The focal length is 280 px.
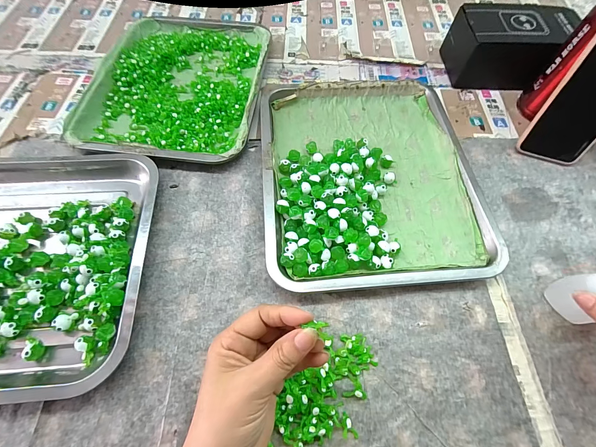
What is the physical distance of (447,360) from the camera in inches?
10.67

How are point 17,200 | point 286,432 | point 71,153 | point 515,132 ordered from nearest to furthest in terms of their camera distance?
point 286,432
point 17,200
point 71,153
point 515,132

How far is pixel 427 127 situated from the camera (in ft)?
1.344

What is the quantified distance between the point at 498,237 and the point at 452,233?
0.148ft

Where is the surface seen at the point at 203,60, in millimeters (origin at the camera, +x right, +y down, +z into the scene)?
(-156, -268, 466)

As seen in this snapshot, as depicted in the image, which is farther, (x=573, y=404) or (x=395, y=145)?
(x=395, y=145)

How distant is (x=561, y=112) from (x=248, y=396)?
475 mm

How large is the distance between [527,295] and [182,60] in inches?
22.70

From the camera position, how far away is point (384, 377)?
0.869 feet

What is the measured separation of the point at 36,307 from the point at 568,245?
585mm

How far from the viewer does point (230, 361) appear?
0.190 meters

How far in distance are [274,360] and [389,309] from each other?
15.7 cm

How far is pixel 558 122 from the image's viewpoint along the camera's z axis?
1.190 feet

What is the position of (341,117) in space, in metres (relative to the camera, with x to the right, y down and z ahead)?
(0.064, -0.156, 0.419)

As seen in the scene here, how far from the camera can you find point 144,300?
0.291 m

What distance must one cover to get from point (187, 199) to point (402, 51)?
0.445 m

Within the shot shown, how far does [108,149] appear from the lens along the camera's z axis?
358 mm

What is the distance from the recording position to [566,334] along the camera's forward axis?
0.938ft

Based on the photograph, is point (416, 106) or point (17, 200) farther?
point (416, 106)

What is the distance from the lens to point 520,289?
1.003ft

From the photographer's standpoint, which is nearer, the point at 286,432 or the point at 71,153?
the point at 286,432

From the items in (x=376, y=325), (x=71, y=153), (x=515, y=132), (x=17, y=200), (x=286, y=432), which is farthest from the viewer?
(x=515, y=132)

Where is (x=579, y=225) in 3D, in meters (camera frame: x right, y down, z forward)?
(0.342, 0.003, 0.341)
